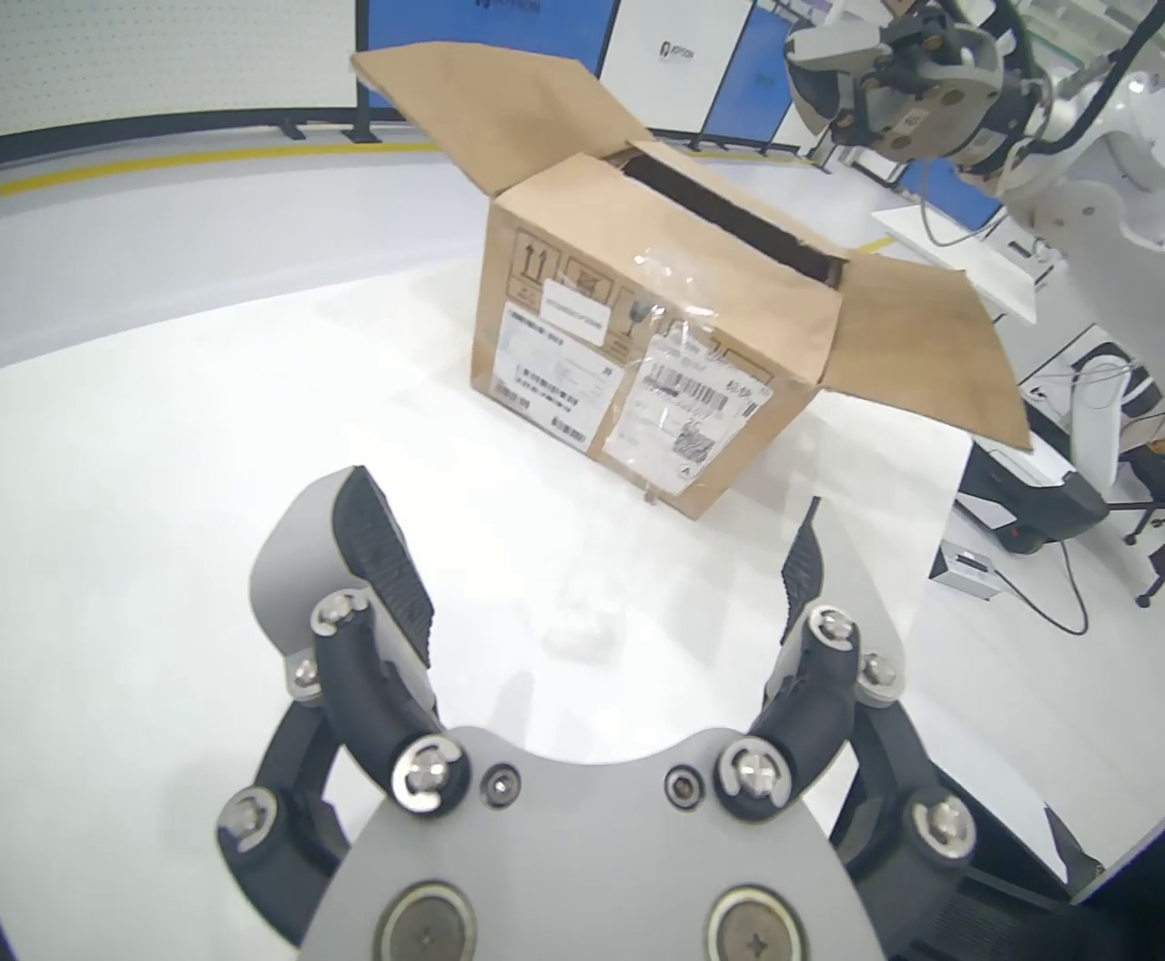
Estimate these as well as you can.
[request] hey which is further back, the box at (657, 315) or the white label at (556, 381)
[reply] the white label
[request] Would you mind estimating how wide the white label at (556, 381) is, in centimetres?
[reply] approx. 9.9 centimeters
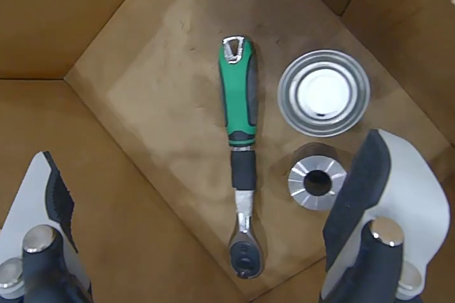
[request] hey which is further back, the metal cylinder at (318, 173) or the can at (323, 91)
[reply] the metal cylinder
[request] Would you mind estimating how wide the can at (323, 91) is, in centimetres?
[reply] approx. 4.5 centimeters
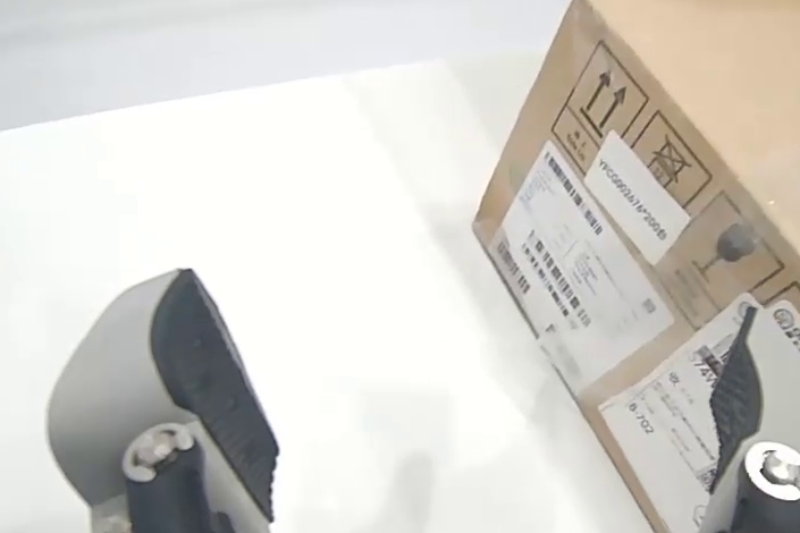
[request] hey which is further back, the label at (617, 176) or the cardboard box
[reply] the label
